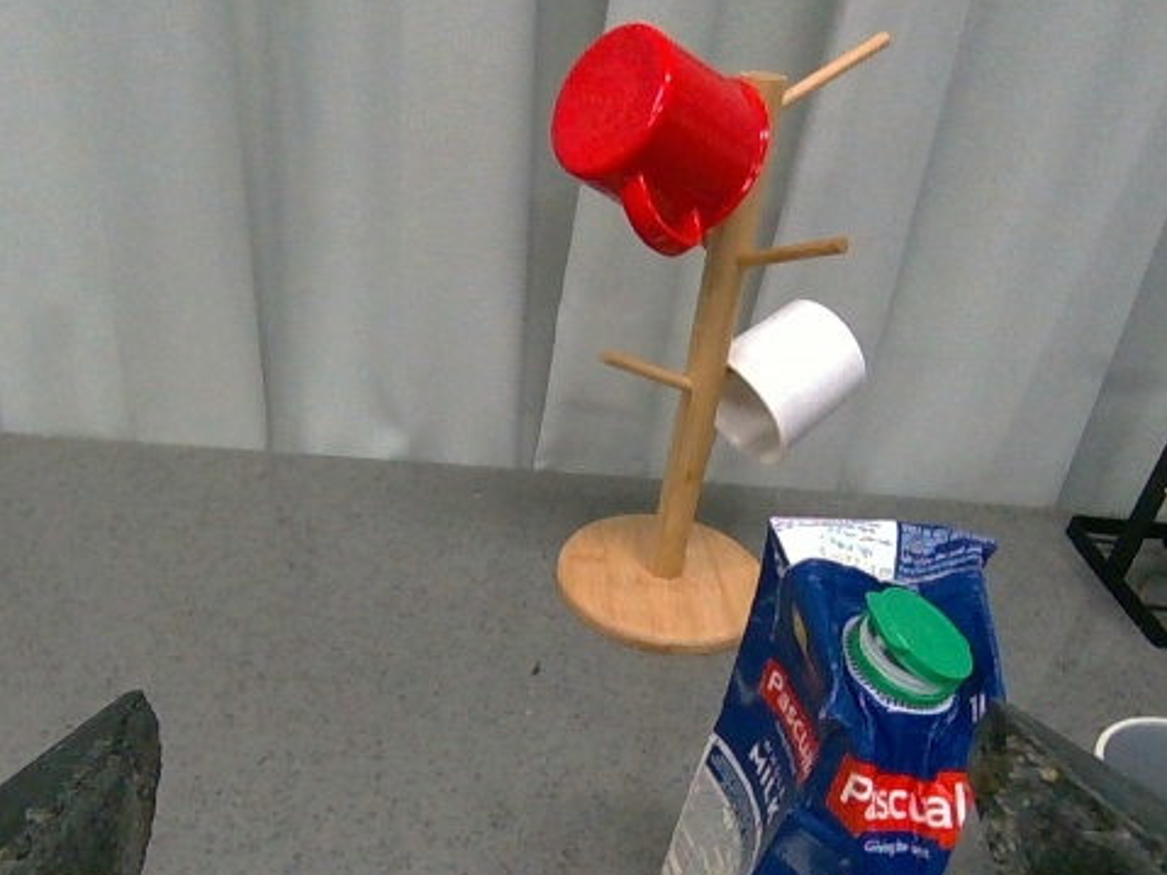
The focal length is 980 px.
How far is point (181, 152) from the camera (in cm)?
60.9
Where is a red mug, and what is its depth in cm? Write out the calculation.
Position in the image: (666, 135)
Edges: (581, 56), (739, 201)
Apparent size = sqrt((739 - 581)^2 + (201 - 56)^2) = 214 px
True size ≈ 9.3 cm
Distance from the camera = focal length * true size / apparent size = 980 * 9.3 / 214 = 42.6 cm
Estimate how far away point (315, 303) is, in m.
0.670
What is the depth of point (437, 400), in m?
0.699
